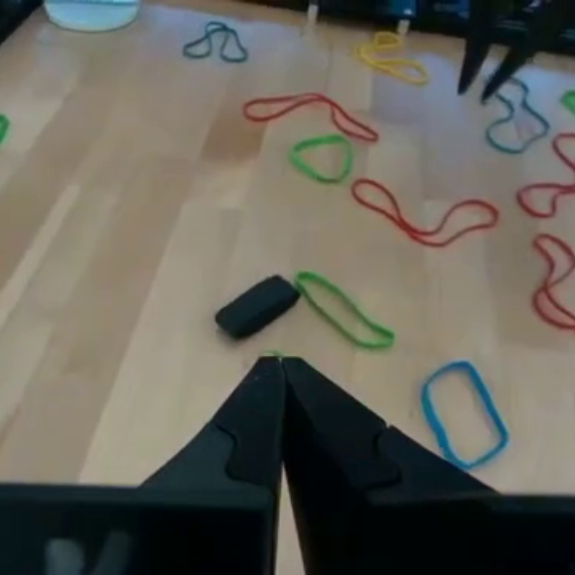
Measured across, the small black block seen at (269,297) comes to 2.6 cm.
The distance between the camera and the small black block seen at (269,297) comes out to 33.5 cm.
